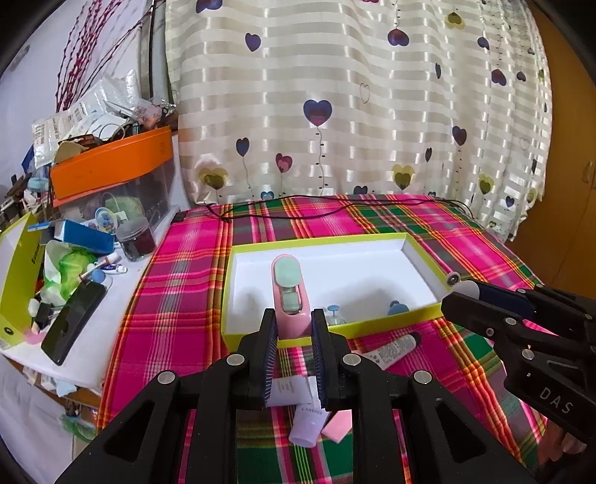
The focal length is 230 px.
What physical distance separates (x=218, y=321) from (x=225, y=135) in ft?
1.271

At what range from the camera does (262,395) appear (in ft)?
0.221

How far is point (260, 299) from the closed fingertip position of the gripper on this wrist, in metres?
0.160

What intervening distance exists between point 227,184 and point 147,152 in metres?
0.220

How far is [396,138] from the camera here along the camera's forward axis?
52.0 cm

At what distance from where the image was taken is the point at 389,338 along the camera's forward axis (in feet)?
0.763

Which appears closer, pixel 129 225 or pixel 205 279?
pixel 205 279

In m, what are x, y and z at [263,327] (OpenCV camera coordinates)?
(-0.015, 0.033, 0.103)

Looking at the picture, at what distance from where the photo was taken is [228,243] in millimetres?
392

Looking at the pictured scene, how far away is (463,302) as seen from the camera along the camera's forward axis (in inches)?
4.22

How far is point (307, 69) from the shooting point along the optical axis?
0.388 meters

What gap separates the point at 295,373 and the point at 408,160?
1.999 feet

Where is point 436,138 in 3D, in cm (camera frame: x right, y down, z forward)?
(41.9, -34.9, 52.4)

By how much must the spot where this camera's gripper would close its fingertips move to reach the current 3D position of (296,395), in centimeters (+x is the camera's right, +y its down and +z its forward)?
(0.1, 8.8, 4.3)

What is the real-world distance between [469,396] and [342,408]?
21.6cm

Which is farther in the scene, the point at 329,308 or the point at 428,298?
the point at 428,298

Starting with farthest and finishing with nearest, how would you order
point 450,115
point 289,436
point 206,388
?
point 450,115
point 289,436
point 206,388

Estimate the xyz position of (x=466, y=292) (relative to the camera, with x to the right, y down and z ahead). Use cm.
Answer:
(10.9, 2.4, 11.6)

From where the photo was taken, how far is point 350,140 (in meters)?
0.495

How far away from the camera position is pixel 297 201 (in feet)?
1.730

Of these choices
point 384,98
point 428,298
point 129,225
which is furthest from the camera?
point 384,98

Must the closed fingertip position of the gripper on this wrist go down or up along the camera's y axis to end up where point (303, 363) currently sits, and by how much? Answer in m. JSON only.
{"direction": "down", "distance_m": 0.075}

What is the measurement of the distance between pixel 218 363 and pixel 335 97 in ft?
1.770

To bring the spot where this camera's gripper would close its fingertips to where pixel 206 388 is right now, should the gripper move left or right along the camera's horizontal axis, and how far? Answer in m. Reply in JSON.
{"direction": "left", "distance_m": 0.029}

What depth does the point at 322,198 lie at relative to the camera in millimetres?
544

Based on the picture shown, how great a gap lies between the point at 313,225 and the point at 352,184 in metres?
0.212
